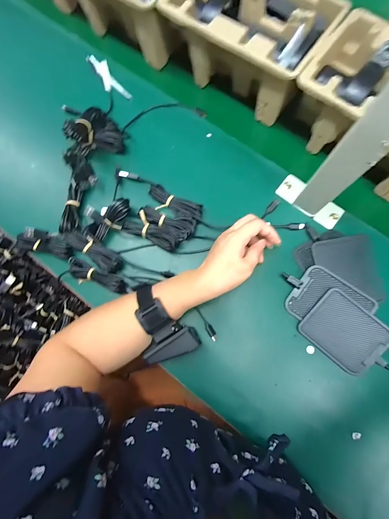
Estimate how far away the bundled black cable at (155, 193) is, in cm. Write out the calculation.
Opposite edges: (116, 176), (202, 217)
True size ~ 14.8 cm
Size in the image = sqrt((202 - 116)**2 + (217 - 176)**2) = 95 px
Focal length ~ 250 px
Depth = focal length * true size / size in the image = 250 * 14.8 / 95 = 38.9 cm
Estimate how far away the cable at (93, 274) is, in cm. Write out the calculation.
Opposite edges: (68, 264), (130, 290)
True size ~ 9.6 cm
Size in the image = sqrt((130 - 68)**2 + (290 - 264)**2) = 67 px
Depth = focal length * true size / size in the image = 250 * 9.6 / 67 = 35.8 cm
